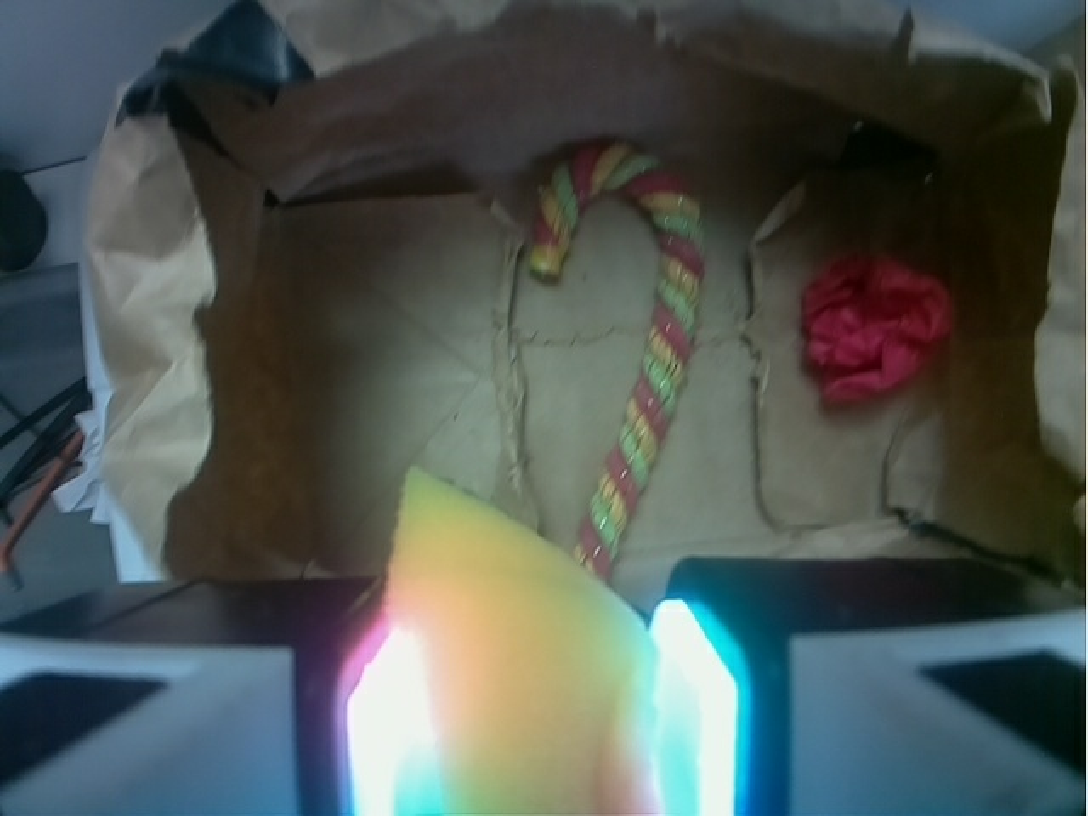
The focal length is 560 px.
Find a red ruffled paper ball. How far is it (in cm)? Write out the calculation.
Pixel: (876, 327)
Edge pixels: (873, 258), (882, 397)
Apparent span = √((882 − 873)² + (397 − 258)²) = 139 px
Physical span ≈ 5.3 cm
Distance = focal length × physical span / apparent span = 560 × 5.3 / 139 = 21.4 cm
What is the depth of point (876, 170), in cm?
23.6
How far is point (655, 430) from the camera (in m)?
0.235
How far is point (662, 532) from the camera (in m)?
0.232
